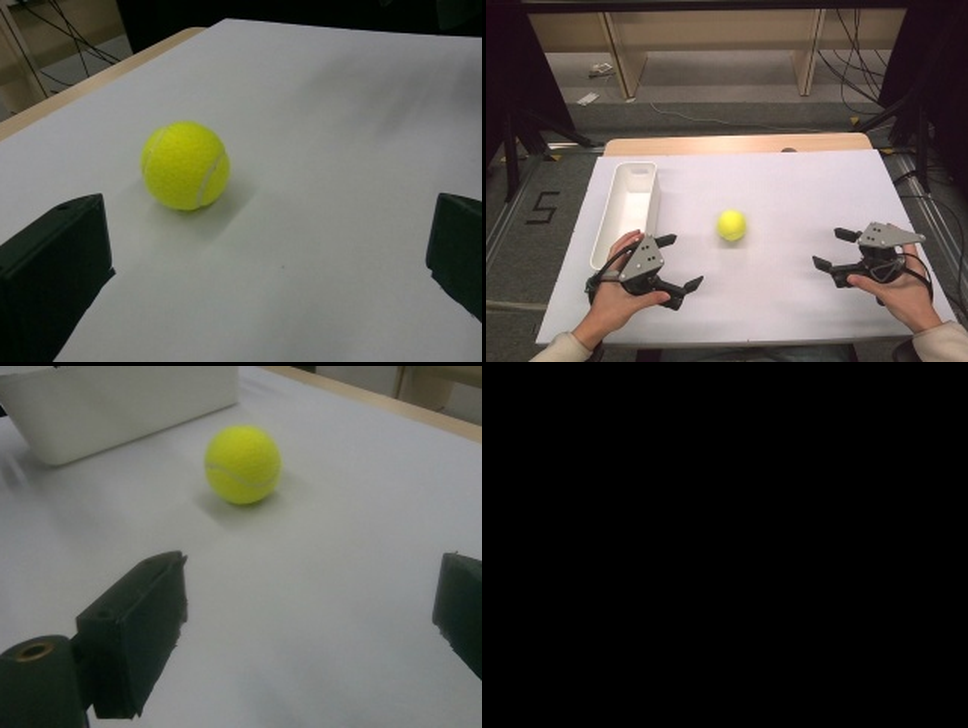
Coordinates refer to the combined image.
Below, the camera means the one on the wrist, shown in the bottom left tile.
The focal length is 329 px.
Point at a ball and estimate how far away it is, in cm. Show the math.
Pixel: (243, 463)
Endpoints: (244, 425), (244, 503)
Size in pixels = 503 − 425 = 78 px
True size ≈ 6.5 cm
Depth = focal length × true size ÷ size in pixels = 329 × 6.5 ÷ 78 = 27.4 cm
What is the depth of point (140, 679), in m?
0.068
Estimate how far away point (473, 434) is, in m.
0.438
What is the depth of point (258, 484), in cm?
27.1
